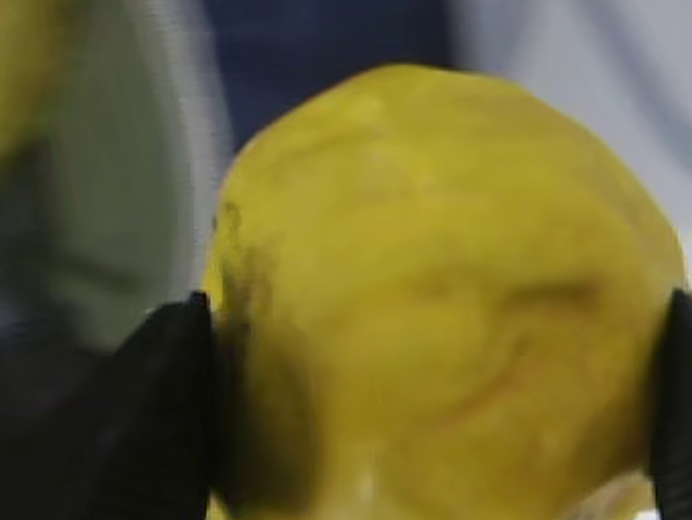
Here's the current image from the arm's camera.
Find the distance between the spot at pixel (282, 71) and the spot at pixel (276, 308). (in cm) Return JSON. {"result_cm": 15.3}
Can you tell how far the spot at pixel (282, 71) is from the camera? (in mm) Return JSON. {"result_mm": 258}
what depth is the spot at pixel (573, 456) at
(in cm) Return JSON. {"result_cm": 11.1}
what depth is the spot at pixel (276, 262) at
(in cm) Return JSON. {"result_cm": 11.8}
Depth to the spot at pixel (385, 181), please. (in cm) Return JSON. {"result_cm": 11.5}
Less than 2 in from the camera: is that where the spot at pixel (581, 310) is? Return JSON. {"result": false}
